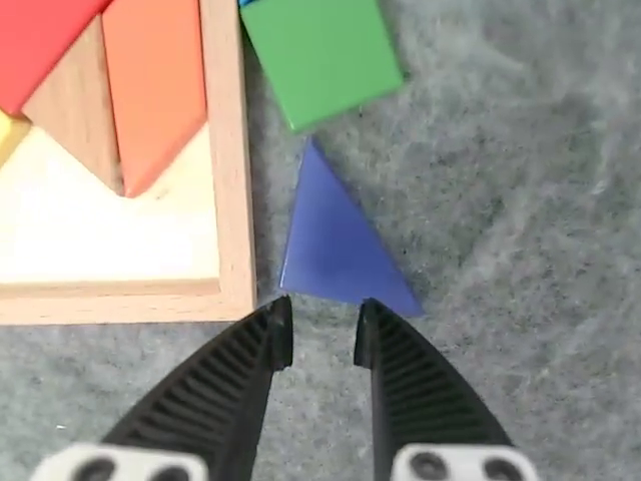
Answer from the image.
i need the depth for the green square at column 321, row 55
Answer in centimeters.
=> 12.6 cm.
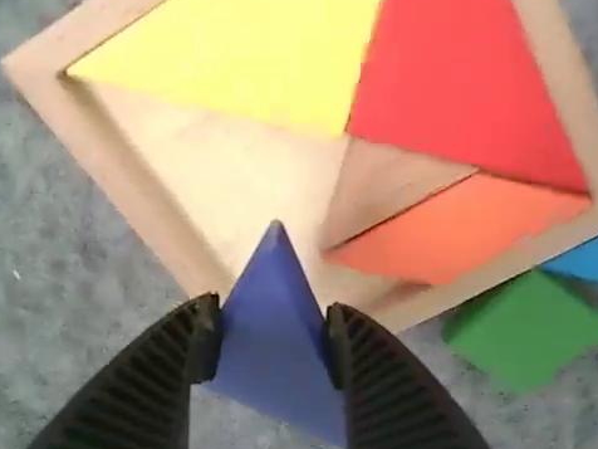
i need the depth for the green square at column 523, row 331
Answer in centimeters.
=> 18.4 cm.
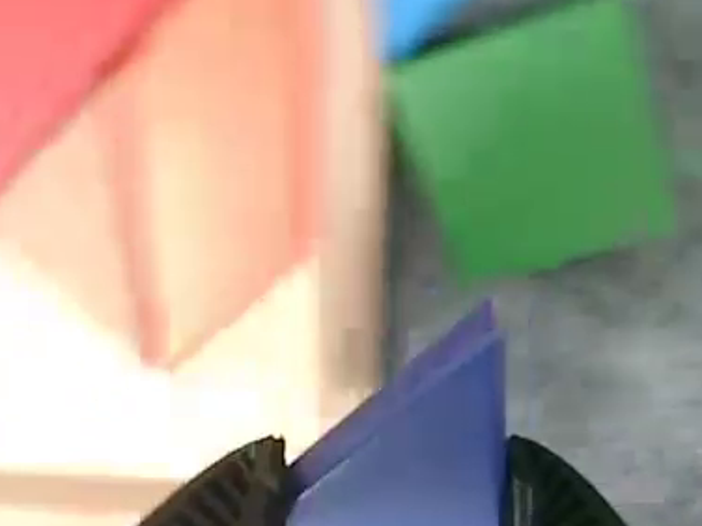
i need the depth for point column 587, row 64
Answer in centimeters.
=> 12.0 cm.
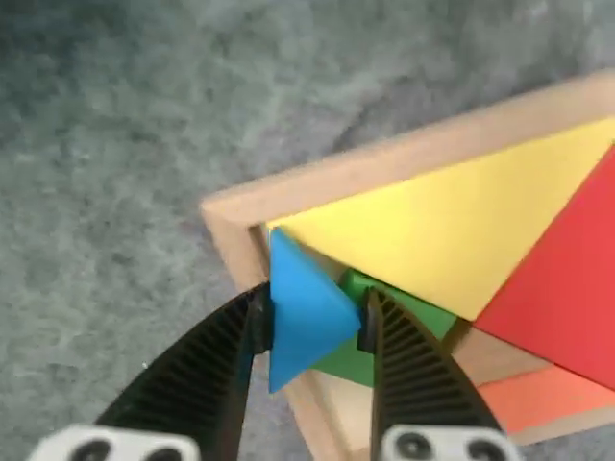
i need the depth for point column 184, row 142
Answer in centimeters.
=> 12.3 cm.
